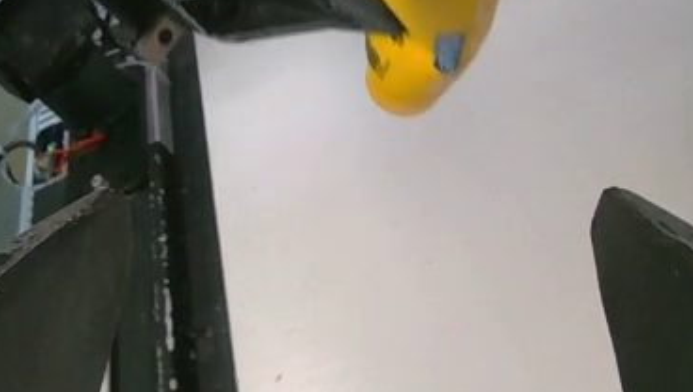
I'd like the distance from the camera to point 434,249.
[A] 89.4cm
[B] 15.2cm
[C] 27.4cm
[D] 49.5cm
[D]
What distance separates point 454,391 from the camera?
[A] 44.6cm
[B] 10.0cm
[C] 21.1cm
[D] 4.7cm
[A]
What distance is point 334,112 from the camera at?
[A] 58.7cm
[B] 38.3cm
[A]
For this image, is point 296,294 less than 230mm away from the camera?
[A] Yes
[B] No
[B]
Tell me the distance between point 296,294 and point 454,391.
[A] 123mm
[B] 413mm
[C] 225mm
[A]
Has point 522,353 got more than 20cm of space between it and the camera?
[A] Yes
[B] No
[A]
